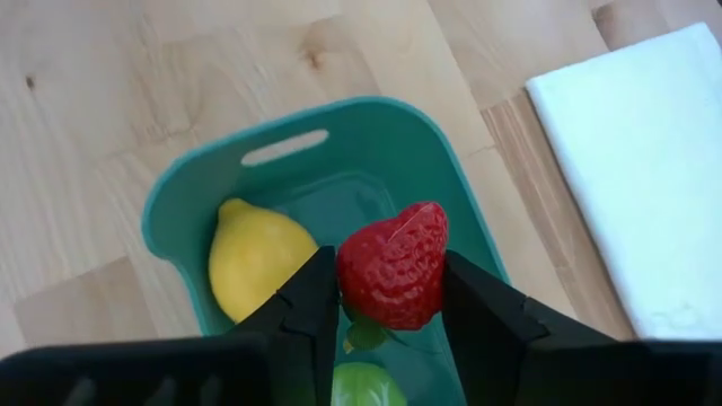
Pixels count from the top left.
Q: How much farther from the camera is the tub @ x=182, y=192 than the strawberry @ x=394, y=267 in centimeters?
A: 2.5 cm
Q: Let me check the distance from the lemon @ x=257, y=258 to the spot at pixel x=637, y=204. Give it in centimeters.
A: 19.1 cm
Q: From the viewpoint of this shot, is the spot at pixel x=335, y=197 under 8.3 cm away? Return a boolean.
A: False
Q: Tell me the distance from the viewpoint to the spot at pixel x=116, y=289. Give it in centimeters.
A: 15.8 cm
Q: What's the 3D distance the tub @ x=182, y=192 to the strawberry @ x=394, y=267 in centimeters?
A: 7.5 cm
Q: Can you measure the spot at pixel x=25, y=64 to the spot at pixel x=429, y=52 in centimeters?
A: 19.3 cm
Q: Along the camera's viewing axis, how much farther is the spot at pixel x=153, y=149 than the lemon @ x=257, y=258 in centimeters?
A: 4.0 cm
